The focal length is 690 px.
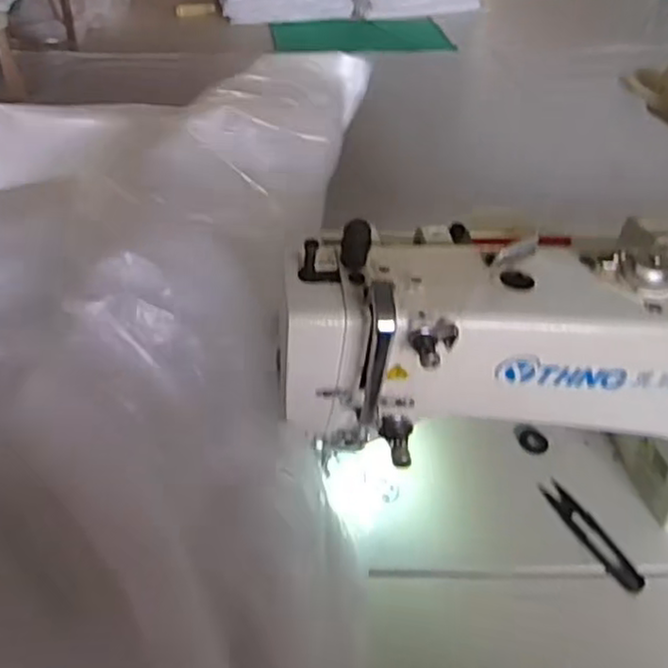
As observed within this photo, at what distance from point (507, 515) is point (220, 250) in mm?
322

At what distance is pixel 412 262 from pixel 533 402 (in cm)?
12.4

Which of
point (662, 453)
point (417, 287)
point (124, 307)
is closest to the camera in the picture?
point (417, 287)

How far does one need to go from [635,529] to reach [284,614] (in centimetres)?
32.1

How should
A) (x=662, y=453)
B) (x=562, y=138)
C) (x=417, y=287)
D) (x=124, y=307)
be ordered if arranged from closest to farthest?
(x=417, y=287) → (x=124, y=307) → (x=662, y=453) → (x=562, y=138)

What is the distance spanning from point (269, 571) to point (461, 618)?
0.578 feet

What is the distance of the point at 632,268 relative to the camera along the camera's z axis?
0.479m

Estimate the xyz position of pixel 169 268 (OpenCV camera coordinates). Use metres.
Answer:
(-0.131, -0.053, 0.539)

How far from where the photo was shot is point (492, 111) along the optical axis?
8.940ft

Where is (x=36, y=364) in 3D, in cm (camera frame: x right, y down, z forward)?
(-23.1, 2.4, 52.1)

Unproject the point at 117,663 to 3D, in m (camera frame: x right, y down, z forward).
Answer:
(-0.136, 0.203, 0.444)

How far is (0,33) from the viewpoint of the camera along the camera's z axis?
1828 millimetres

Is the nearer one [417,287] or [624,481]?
[417,287]

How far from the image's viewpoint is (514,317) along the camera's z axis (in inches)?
17.79

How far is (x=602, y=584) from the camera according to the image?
585mm

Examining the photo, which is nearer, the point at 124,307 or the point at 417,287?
the point at 417,287

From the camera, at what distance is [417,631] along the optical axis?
0.548m

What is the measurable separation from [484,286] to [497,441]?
24.2 cm

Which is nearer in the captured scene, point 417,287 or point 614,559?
point 417,287

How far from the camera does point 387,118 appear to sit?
2.757m

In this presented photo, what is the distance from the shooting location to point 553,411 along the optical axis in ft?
1.624

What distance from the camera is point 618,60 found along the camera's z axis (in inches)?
98.31

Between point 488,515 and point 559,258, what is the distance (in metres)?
0.235
